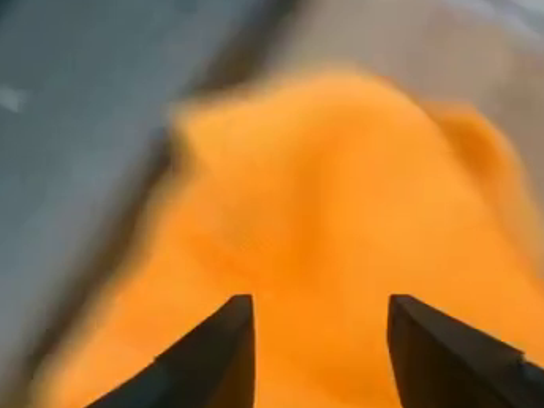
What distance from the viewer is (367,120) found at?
171mm

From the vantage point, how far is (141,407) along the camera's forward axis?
0.06 meters

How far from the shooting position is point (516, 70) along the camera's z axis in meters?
0.27

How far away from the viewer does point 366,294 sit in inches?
6.68

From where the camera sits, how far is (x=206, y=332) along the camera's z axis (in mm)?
85

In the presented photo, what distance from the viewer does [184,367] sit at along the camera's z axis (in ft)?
0.23

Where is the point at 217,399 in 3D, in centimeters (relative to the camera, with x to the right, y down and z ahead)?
(-0.7, 2.7, 6.8)

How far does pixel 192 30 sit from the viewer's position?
1363mm

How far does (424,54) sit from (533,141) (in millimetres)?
72

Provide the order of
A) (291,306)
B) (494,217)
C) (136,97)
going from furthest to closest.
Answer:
(136,97) > (291,306) > (494,217)

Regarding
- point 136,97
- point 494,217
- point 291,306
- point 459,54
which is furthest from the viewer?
point 136,97

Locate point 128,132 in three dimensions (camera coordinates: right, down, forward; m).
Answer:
(-0.359, -0.179, 1.306)

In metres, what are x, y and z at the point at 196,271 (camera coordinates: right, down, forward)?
(-0.028, 0.025, 0.190)

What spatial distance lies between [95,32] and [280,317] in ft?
4.63

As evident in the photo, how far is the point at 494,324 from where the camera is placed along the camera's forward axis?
151 mm

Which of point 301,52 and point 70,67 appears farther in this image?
point 70,67

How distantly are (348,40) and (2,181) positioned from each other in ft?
4.16

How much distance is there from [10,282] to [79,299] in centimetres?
112.0

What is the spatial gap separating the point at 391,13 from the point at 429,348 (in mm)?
245

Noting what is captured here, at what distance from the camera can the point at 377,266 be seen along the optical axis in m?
0.17

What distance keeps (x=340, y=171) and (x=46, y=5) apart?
5.067 ft

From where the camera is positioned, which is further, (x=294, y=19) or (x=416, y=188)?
(x=294, y=19)

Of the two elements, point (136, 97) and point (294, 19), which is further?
point (136, 97)
